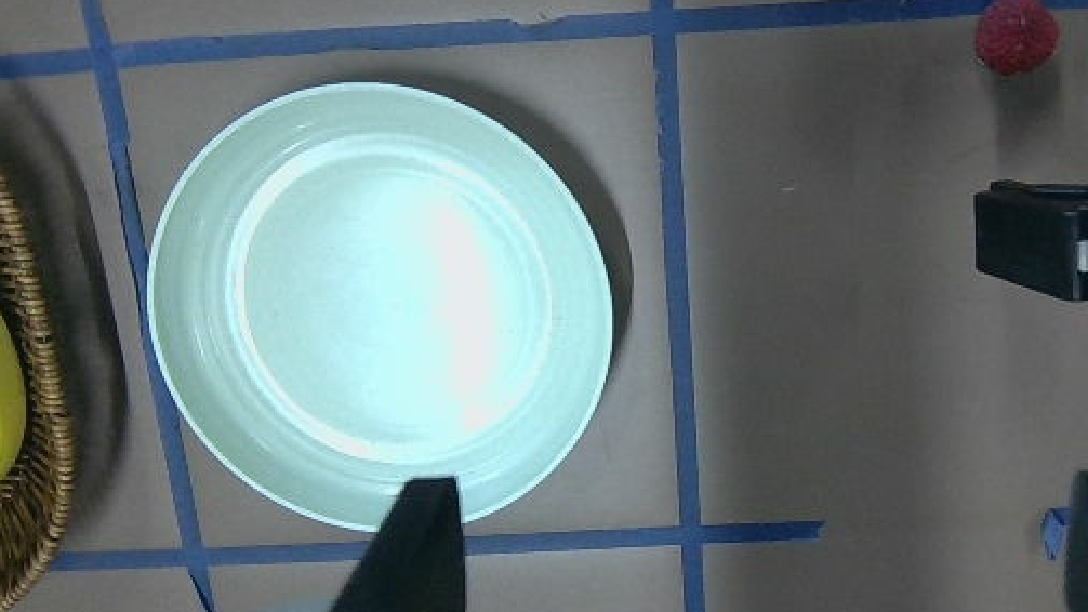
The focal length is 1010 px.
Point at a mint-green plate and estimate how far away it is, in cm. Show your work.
Pixel: (381, 284)
Opposite edges: (152, 328), (606, 279)
Apparent span = √((606 - 152)² + (328 - 279)²) = 457 px
True span ≈ 19.5 cm
Distance from the camera = focal length × true span / apparent span = 1010 × 19.5 / 457 = 43.1 cm
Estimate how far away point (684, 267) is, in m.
0.448
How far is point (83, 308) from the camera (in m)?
0.455
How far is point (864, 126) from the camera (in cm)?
43.2
